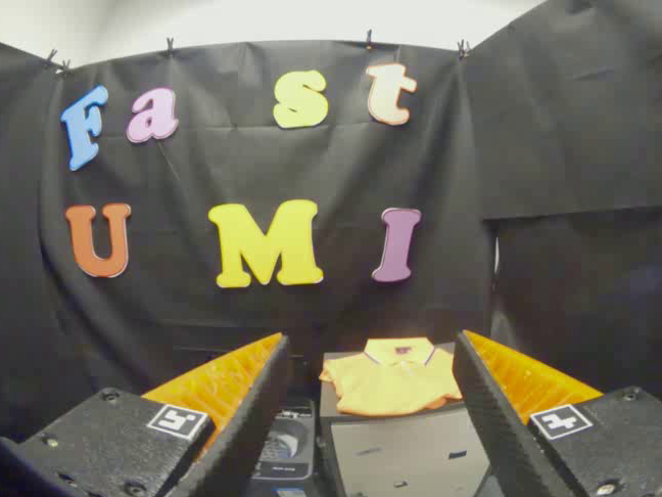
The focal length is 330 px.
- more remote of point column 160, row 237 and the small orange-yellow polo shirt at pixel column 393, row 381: Point column 160, row 237.
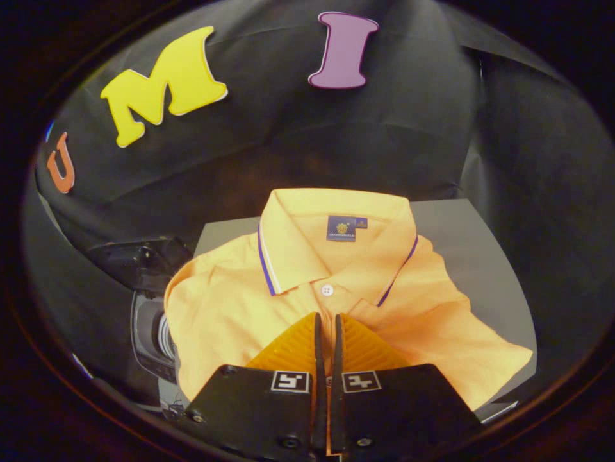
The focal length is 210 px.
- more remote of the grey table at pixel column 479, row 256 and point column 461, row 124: Point column 461, row 124.
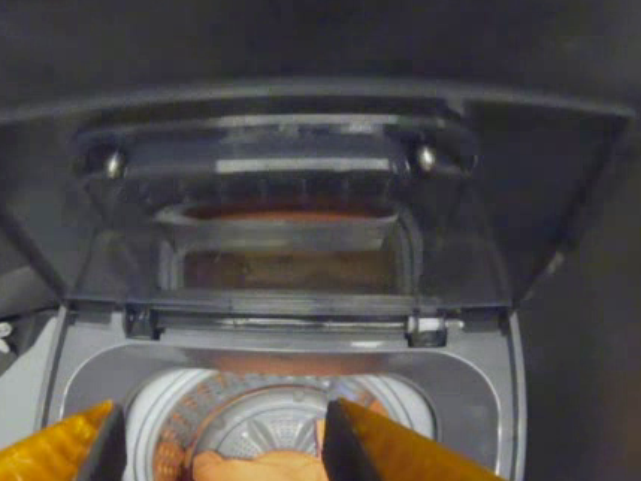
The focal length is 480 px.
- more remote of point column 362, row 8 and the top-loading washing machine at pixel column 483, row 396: Point column 362, row 8.
